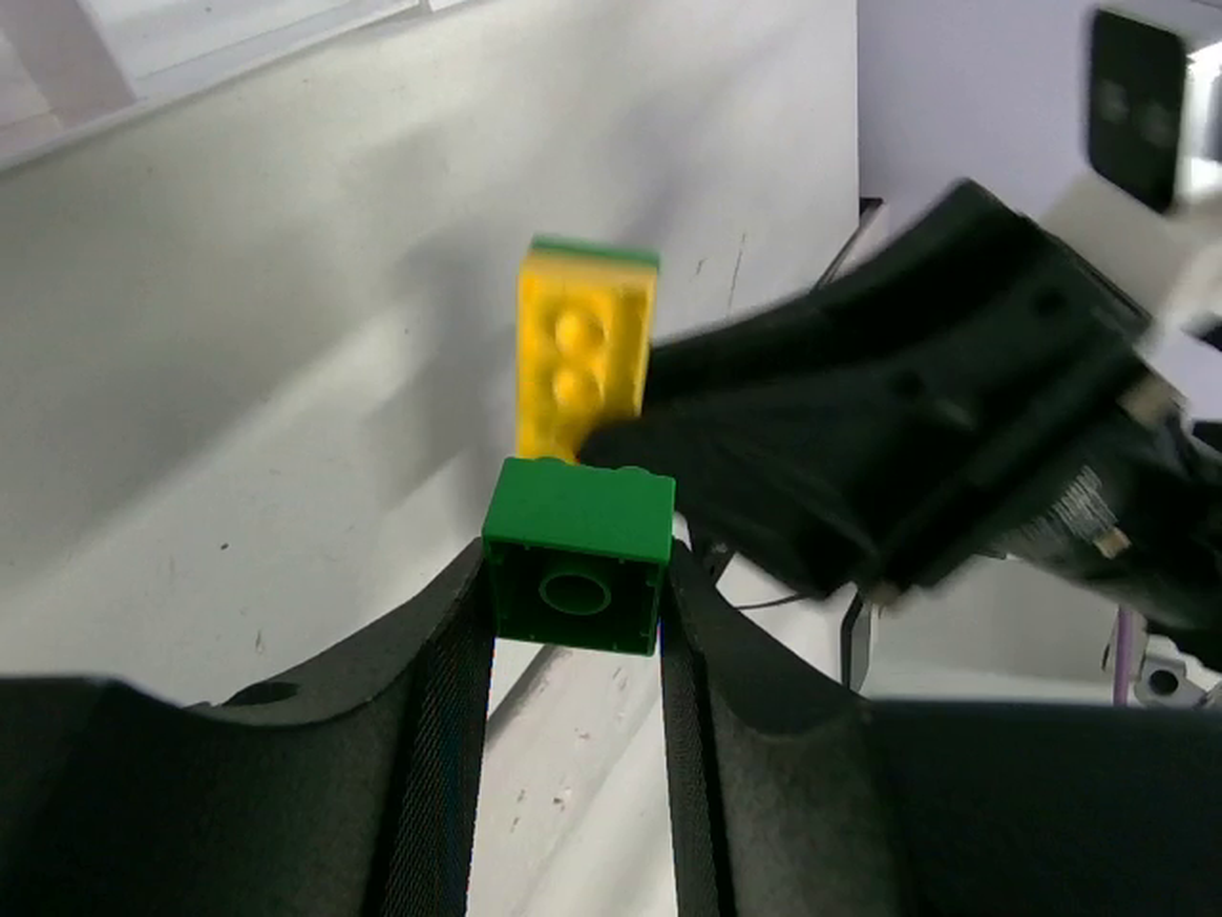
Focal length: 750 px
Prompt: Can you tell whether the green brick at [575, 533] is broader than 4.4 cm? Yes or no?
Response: No

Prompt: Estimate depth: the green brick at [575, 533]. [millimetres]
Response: The camera is 121 mm from the green brick at [575, 533].

